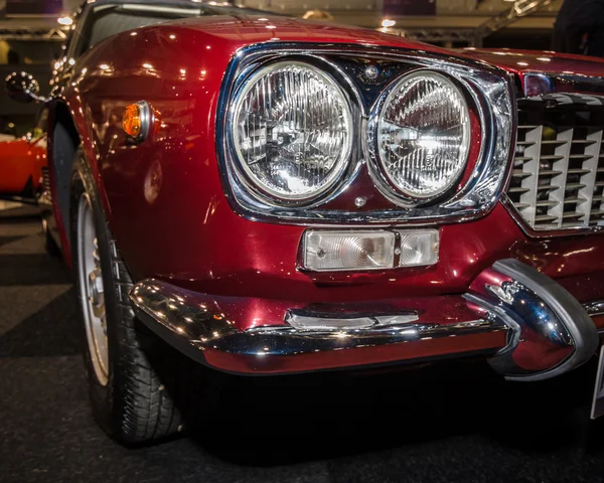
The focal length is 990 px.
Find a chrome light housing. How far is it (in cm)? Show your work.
Position in the image: (355, 137)
Edge pixels: (216, 131), (510, 145)
Apparent size = sqrt((510 - 216)^2 + (145 - 131)^2) = 294 px
True size ≈ 39.6 cm
Distance = focal length * true size / apparent size = 990 * 39.6 / 294 = 133.3 cm
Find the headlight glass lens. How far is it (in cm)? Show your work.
Position in the image: (292, 131)
Edge pixels: (287, 62), (297, 200)
Apparent size = sqrt((297 - 287)^2 + (200 - 62)^2) = 138 px
True size ≈ 18.4 cm
Distance = focal length * true size / apparent size = 990 * 18.4 / 138 = 132.0 cm
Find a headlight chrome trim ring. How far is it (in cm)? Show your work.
Position in the image: (348, 74)
Edge pixels: (217, 131), (513, 139)
Apparent size = sqrt((513 - 217)^2 + (139 - 131)^2) = 296 px
True size ≈ 40.1 cm
Distance = focal length * true size / apparent size = 990 * 40.1 / 296 = 134.1 cm
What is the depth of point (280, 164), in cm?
131.4
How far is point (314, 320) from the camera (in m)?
1.280
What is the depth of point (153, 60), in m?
1.405
